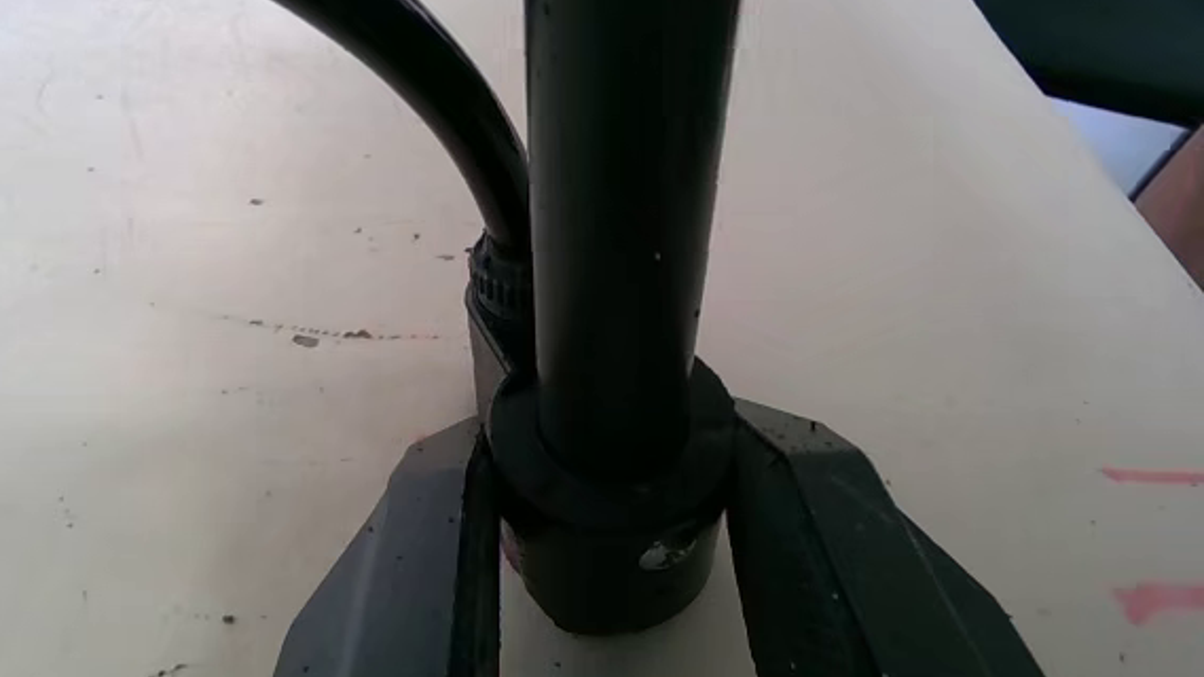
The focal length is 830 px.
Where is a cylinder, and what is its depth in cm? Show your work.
Position in the image: (608, 278)
Opposite edges: (530, 163), (718, 163)
Apparent size = 718 − 530 = 188 px
Real size ≈ 1.5 cm
Distance from the camera = focal length × real size ÷ apparent size = 830 × 1.5 ÷ 188 = 6.6 cm
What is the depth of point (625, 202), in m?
0.07
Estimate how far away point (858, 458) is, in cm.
7.7
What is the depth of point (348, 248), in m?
0.14
